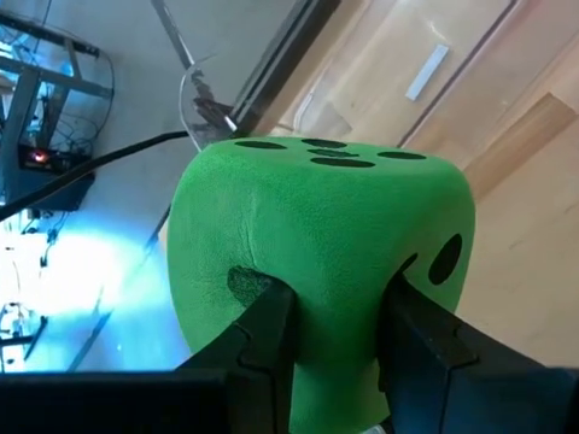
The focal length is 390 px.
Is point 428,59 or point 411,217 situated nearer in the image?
point 411,217

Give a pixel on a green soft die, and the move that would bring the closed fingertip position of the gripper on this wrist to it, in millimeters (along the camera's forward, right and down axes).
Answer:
(320, 229), offset (-24, -6, -17)

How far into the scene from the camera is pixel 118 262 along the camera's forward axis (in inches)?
105.00

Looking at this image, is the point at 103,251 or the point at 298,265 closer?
the point at 298,265

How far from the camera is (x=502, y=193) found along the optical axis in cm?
22.8

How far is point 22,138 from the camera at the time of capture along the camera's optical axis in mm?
2860

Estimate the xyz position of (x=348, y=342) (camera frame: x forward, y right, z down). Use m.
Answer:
(0.087, 0.013, 0.028)

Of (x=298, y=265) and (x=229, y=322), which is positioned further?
(x=229, y=322)

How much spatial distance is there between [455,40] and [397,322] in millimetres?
241

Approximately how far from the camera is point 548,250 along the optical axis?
0.209m

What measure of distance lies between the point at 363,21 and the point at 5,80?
3216 mm

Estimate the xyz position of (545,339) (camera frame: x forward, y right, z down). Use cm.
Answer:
(20.7, 13.9, 6.7)

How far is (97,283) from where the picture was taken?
2.917m

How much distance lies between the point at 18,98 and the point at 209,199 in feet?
10.567

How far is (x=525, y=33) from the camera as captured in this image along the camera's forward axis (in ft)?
0.740

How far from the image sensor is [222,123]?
0.402m

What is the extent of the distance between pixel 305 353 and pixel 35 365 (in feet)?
15.600

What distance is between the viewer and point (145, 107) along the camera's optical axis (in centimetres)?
250.6
